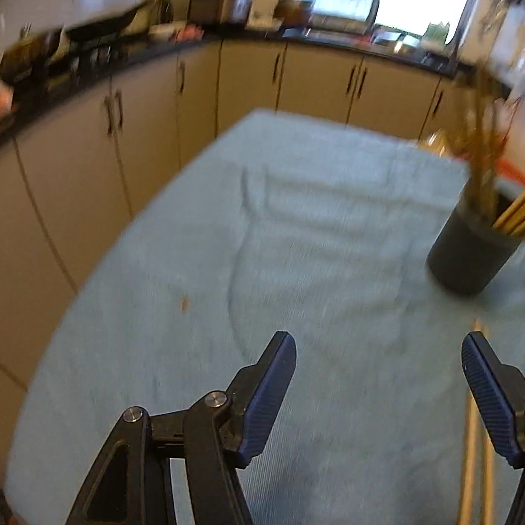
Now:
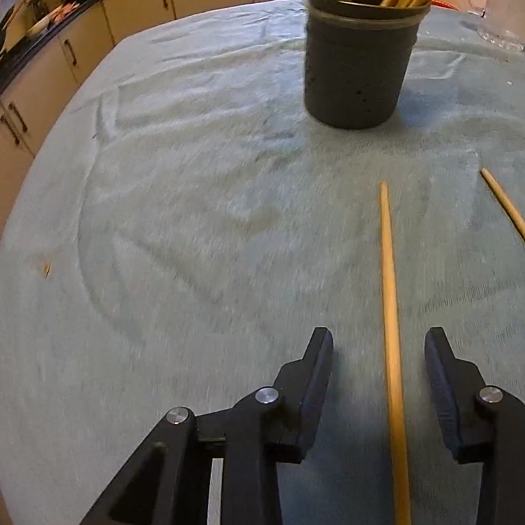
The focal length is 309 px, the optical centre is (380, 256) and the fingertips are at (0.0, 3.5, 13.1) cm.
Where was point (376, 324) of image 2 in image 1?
[460, 428]
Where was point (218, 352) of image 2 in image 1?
[357, 427]
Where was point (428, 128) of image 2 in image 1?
[503, 305]
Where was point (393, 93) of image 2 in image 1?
[490, 278]
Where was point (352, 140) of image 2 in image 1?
[457, 302]
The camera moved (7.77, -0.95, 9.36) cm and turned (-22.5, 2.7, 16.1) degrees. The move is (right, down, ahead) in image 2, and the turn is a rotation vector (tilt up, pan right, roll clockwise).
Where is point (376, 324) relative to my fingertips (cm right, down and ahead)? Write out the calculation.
Match in image 1: (460, 428)
Lens distortion: too large to triangulate
Depth by eye ≈ 15.3 cm
Right of the camera = (x - centre x) · depth / focal length = (376 - 380) · 15.3 / 309 = -0.2 cm
Down from the camera = (y - centre y) · depth / focal length = (324 - 256) · 15.3 / 309 = 3.4 cm
Offset = (right, down, depth) - fingertips = (-0.2, 3.4, 15.3) - (0.0, 3.5, 13.1) = (-0.2, -0.1, 2.2) cm
If I closed now, would that point be between the fingertips? no
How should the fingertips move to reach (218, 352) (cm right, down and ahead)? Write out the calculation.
Match in image 1: (357, 427)
Lens distortion: too large to triangulate
Depth by eye ≈ 13.3 cm
Right of the camera ≈ -8.1 cm
Down from the camera ≈ 4.8 cm
Offset = (right, down, depth) - fingertips = (-8.1, 4.8, 13.3) - (0.0, 3.5, 13.1) = (-8.1, 1.3, 0.2) cm
If I closed now, would that point be between the fingertips? no
